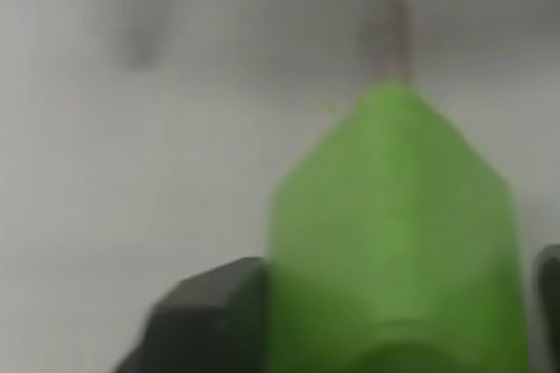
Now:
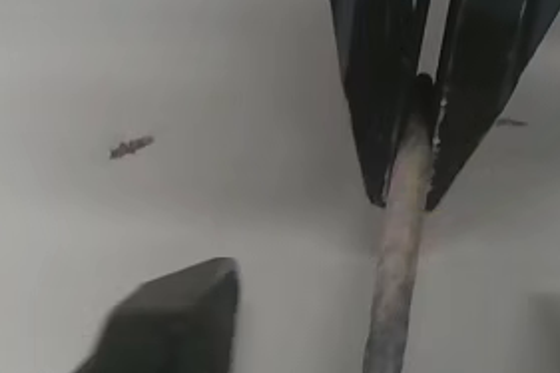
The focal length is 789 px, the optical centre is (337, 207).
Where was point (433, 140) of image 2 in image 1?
moved
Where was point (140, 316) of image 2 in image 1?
on the gripper
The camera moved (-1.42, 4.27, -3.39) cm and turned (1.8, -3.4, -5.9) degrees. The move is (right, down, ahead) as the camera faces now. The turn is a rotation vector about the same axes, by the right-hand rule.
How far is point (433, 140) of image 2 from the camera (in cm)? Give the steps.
Match in image 1: it moved, so can't triangulate
Depth ~ 9.8 cm
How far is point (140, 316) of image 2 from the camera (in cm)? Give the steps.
Match in image 1: it moves with the camera, so can't triangulate
Depth ~ 7.4 cm
